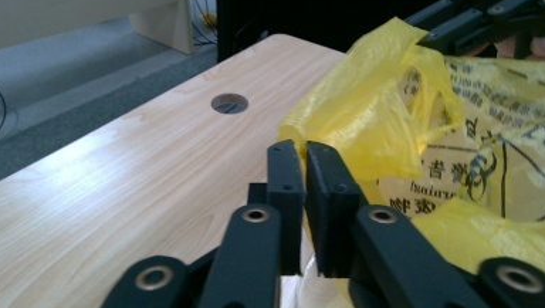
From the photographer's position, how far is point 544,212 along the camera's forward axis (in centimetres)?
12.3

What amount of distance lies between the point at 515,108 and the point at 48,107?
1728 mm

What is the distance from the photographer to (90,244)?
24.8 centimetres

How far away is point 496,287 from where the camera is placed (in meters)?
0.054

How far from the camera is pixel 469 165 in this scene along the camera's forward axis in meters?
0.163

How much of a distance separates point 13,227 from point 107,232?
0.252 feet

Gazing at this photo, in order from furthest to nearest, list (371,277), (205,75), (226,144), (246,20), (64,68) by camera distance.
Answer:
(64,68) → (246,20) → (205,75) → (226,144) → (371,277)

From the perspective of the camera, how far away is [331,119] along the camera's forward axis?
0.454 ft

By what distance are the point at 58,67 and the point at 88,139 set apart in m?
1.727

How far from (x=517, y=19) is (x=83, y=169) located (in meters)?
0.363

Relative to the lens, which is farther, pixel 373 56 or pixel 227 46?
pixel 227 46

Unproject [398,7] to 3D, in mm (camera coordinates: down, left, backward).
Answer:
(-505, -434, -1050)

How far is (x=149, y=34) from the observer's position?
6.646ft

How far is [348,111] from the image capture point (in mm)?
145

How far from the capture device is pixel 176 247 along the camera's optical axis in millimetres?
252

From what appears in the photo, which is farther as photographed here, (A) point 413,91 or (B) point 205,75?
(B) point 205,75

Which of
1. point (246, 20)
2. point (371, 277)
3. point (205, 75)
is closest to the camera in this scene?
point (371, 277)

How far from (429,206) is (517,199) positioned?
0.132 ft

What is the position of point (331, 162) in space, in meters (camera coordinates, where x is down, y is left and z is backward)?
(0.003, -0.018, -0.092)

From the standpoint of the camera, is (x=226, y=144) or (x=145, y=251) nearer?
(x=145, y=251)

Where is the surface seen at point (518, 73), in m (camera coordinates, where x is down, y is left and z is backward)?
(-0.044, -0.134, -0.165)

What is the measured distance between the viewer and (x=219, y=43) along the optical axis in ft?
5.021

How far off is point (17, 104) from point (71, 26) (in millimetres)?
467
